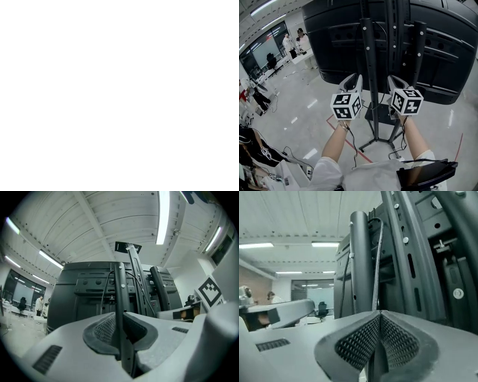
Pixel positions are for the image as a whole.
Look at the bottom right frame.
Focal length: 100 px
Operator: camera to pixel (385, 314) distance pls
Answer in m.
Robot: about 0.103 m
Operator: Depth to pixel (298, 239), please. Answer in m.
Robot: about 2.318 m
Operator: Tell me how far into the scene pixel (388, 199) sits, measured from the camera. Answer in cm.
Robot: about 18.0 cm
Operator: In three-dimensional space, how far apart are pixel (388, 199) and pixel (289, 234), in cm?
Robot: about 281.6 cm
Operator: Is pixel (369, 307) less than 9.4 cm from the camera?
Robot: nope
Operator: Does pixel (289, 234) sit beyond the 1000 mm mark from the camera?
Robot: yep
